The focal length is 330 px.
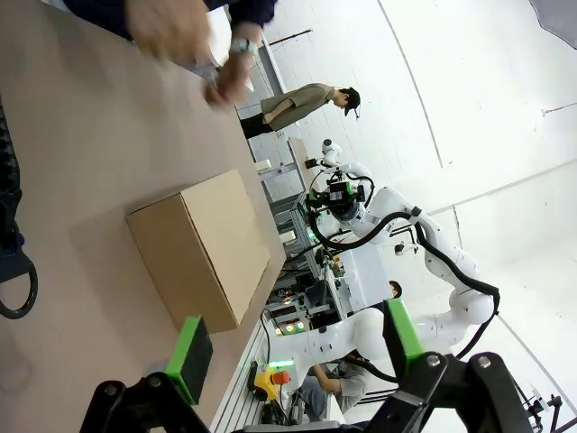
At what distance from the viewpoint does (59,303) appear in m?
0.231

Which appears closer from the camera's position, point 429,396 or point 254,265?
point 429,396

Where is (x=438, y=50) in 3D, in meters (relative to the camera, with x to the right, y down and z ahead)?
(1.972, -2.253, 3.577)

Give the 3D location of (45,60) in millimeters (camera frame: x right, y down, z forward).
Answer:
(-275, -181, 262)

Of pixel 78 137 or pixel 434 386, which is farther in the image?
pixel 78 137

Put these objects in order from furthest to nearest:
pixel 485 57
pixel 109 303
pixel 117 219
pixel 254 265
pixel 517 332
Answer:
pixel 485 57
pixel 517 332
pixel 254 265
pixel 117 219
pixel 109 303

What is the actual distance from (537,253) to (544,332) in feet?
5.753

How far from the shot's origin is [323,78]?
3.954 m

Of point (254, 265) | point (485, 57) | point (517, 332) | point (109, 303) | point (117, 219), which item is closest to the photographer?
point (109, 303)

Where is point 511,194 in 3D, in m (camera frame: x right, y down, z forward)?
(3.075, -0.369, 3.770)

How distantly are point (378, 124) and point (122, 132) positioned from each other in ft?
13.108

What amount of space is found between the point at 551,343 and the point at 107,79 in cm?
383.5

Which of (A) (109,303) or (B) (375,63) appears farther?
(B) (375,63)

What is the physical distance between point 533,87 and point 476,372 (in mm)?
5081

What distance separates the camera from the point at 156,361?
1.096 feet

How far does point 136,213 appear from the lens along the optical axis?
363 millimetres

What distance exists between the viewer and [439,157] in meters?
3.901

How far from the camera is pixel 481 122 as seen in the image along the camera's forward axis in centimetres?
367.7

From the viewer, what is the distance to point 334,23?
375.4 centimetres

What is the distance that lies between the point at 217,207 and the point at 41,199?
0.234m

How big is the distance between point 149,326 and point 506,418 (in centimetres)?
36.5

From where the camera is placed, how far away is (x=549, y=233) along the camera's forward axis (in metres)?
3.746

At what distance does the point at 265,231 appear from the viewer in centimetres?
95.9
